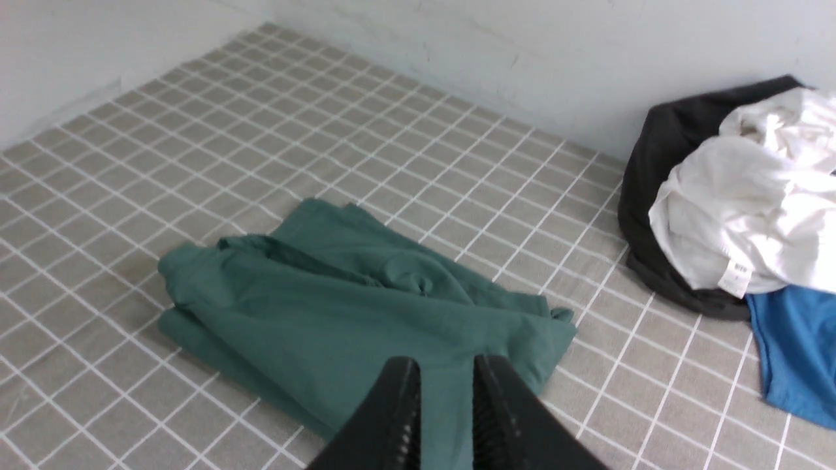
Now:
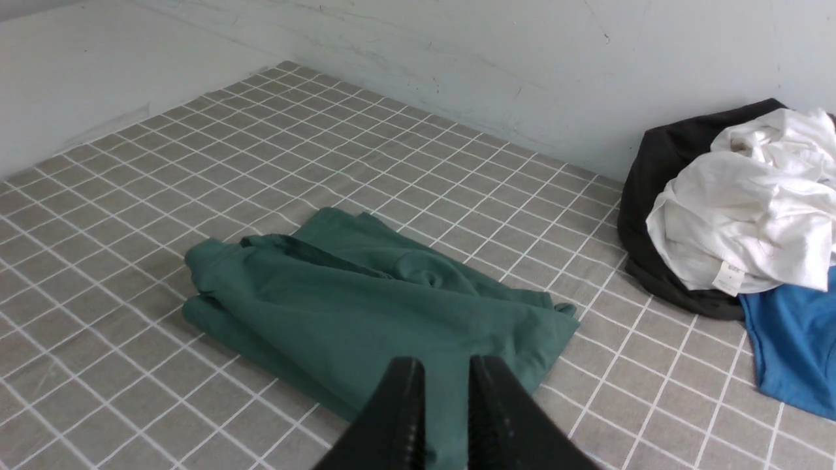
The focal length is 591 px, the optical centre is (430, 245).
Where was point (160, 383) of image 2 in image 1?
[138, 405]
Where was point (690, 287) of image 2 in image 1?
[693, 286]
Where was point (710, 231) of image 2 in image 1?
[716, 227]
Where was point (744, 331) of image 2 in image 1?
[750, 334]
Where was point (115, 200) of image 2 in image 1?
[87, 192]
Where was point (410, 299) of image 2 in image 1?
[398, 310]
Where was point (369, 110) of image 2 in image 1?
[355, 80]
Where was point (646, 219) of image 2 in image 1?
[649, 211]
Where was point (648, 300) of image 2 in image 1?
[649, 299]
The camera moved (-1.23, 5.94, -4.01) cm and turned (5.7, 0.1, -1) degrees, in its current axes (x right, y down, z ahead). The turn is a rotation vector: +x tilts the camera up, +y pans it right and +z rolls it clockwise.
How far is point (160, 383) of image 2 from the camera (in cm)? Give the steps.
Match in image 1: (138, 405)
Lens distortion: small
With the camera's turn undone = (138, 405) rotated by (-5.7, -0.1, 1) degrees = (124, 465)
Disparity in y = 465 - 383 = 82 px
Pixels from centre = 465 - 245 = 220 px
Depth = (focal length * move down - pixels from centre * move ahead) / disparity = (591 * 5.94 - 220 * (-4.01)) / 82 = (3510.54 - (-882.2)) / 82 = 4392.74 / 82 = 53.6 cm
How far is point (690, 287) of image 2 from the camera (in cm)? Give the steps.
Match in image 1: (693, 286)
Lens distortion: small
With the camera's turn undone = (693, 286) rotated by (-5.7, -0.1, 1) degrees = (694, 350)
Disparity in y = 350 - 287 = 63 px
Pixels from centre = 350 - 245 = 105 px
Depth = (focal length * move down - pixels from centre * move ahead) / disparity = (591 * 5.94 - 105 * (-4.01)) / 63 = (3510.54 - (-421.05)) / 63 = 3931.59 / 63 = 62.4 cm
